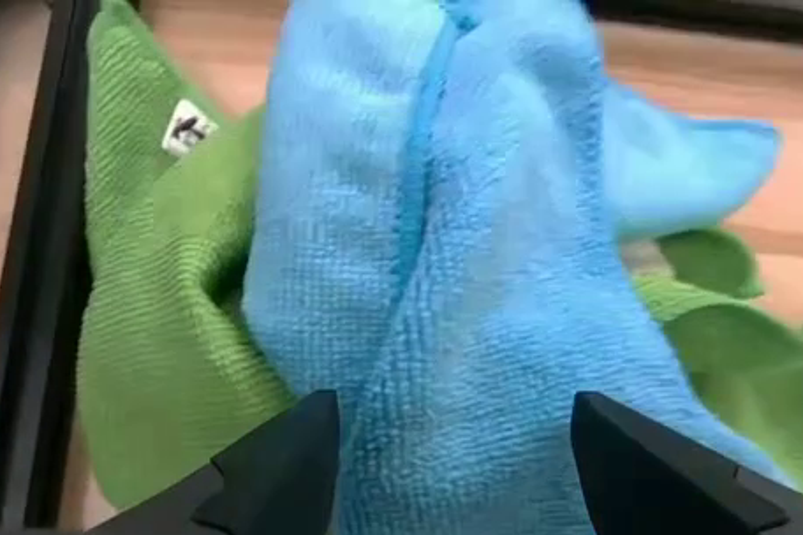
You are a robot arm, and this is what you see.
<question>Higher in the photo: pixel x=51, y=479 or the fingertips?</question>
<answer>the fingertips</answer>
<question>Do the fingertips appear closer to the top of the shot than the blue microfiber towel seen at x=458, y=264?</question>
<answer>nope</answer>
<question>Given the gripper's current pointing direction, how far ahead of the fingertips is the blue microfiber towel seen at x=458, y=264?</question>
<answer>18 millimeters</answer>
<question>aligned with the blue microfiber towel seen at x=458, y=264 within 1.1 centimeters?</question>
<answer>nope</answer>
